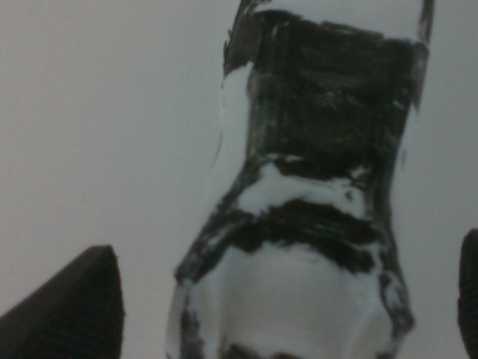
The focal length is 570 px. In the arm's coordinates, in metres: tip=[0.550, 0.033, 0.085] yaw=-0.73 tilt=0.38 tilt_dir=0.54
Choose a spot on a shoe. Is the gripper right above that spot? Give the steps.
Shoe: at (316, 146)
Spot straight below the gripper: (297, 281)
Offset right in the image ~ 0.006 m
Offset up in the image ~ 0.028 m
Image right, in the arm's axes = (cos(yaw), sin(yaw)) = (cos(-0.73), sin(-0.73)) = (0.745, -0.667)
Image up, in the arm's axes = (-sin(yaw), cos(yaw)) = (0.667, 0.745)
Move = offset right * image right + offset up * image up = 0.006 * (0.745, -0.667) + 0.028 * (0.667, 0.745) = (0.023, 0.017) m
Target = tip + move = (0.550, 0.033) + (0.023, 0.017) = (0.573, 0.050) m
Distance to move = sqrt(0.023**2 + 0.017**2) = 0.029 m
Lined up (within 0.02 m)? 0.029 >= 0.02, so no
